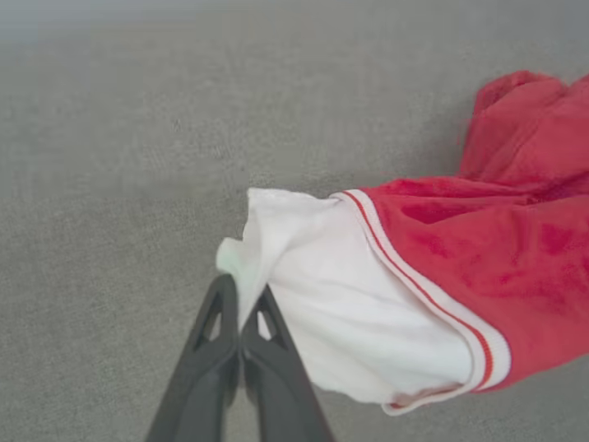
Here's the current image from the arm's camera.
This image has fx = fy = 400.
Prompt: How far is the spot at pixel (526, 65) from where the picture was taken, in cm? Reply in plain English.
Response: The spot at pixel (526, 65) is at a depth of 38 cm.

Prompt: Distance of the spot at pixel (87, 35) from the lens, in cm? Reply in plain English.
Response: From where the picture was taken, the spot at pixel (87, 35) is about 31 cm away.

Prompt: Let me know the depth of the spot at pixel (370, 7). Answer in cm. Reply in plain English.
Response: Measured from the camera, the spot at pixel (370, 7) is 38 cm away.

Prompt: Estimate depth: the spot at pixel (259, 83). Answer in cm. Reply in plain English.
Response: The distance between the lens and the spot at pixel (259, 83) is 32 cm.

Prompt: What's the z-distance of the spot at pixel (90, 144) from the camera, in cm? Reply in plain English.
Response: The camera's distance to the spot at pixel (90, 144) comes out to 28 cm.

